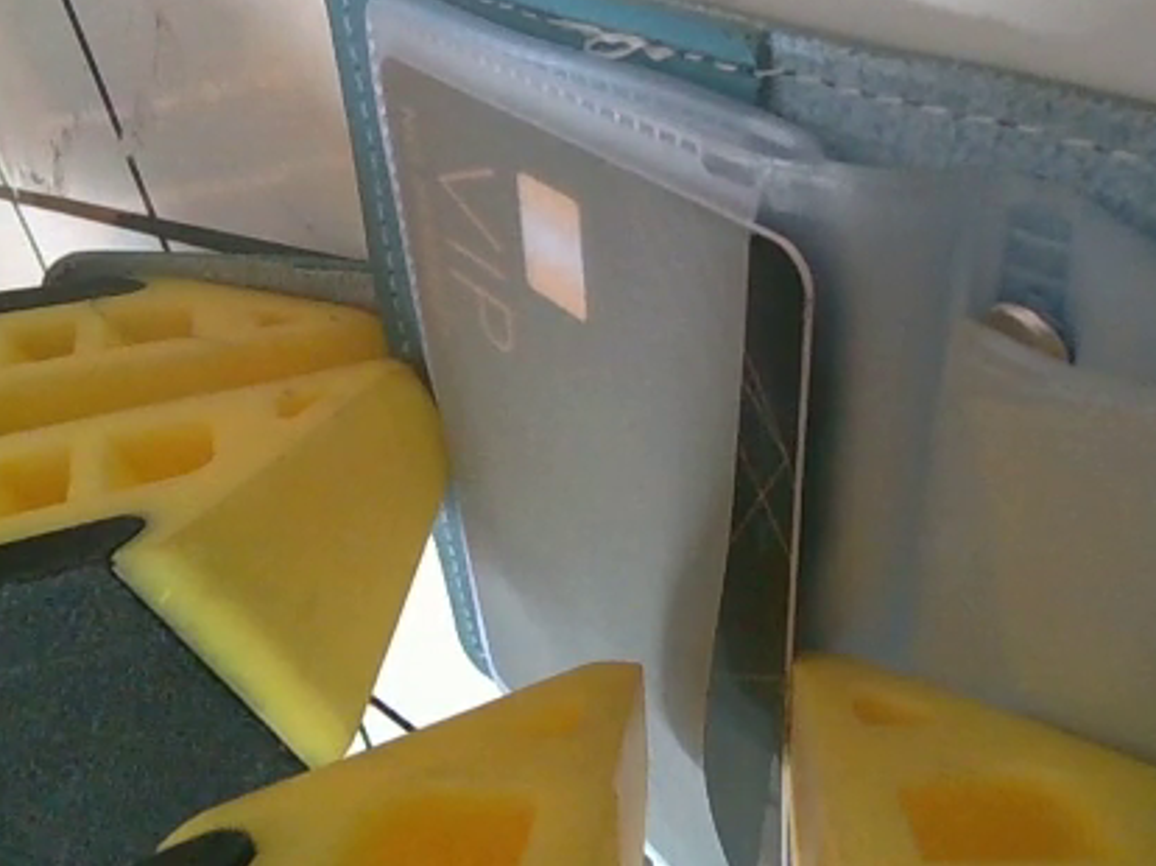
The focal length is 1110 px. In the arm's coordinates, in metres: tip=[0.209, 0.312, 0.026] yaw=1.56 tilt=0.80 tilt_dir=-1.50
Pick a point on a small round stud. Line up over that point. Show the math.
Small round stud: pixel (1017, 331)
Spot straight below the gripper: (737, 695)
Error right in the picture ≈ 0.019 m
Error up in the picture ≈ 0.041 m
Picture right, in the arm's axes = (cos(yaw), sin(yaw)) = (cos(1.56), sin(1.56)) = (0.011, 1.000)
Picture up, in the arm's axes = (-sin(yaw), cos(yaw)) = (-1.000, 0.011)
Move = error right * picture right + error up * picture up = 0.019 * (0.011, 1.000) + 0.041 * (-1.000, 0.011) = (-0.041, 0.019) m
New position = tip + move = (0.209, 0.312) + (-0.041, 0.019) = (0.168, 0.331) m
Length of the move = sqrt((-0.041)^2 + 0.019^2) = 0.045 m
Lined up to begin with (within 0.02 m)? 0.045 >= 0.02, so no
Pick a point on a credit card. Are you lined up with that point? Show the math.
Credit card: pixel (593, 381)
Spot straight below the gripper: (737, 695)
Error right in the picture ≈ -0.018 m
Error up in the picture ≈ 0.023 m
Picture right, in the arm's axes = (cos(yaw), sin(yaw)) = (cos(1.56), sin(1.56)) = (0.011, 1.000)
Picture up, in the arm's axes = (-sin(yaw), cos(yaw)) = (-1.000, 0.011)
Move = error right * picture right + error up * picture up = -0.018 * (0.011, 1.000) + 0.023 * (-1.000, 0.011) = (-0.023, -0.018) m
New position = tip + move = (0.209, 0.312) + (-0.023, -0.018) = (0.186, 0.294) m
Length of the move = sqrt((-0.023)^2 + (-0.018)^2) = 0.029 m
Lined up (within 0.02 m)? 0.029 >= 0.02, so no
